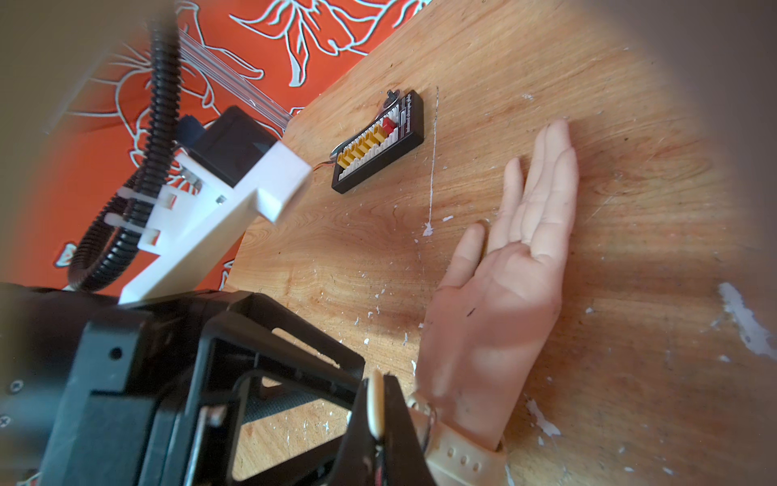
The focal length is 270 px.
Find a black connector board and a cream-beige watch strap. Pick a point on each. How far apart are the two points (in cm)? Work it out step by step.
Black connector board: pixel (392, 135), depth ≈ 31.2 cm
Cream-beige watch strap: pixel (459, 463), depth ≈ 11.1 cm
Offset in the image plane ≈ 19.5 cm
Depth offset = 31.2 - 11.1 = 20.1 cm
Distance = sqrt(offset in the image plane^2 + depth offset^2) = sqrt(19.5^2 + 20.1^2) = 28.0 cm
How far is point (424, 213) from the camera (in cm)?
25.5
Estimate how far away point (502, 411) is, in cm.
12.0
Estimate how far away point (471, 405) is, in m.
0.122
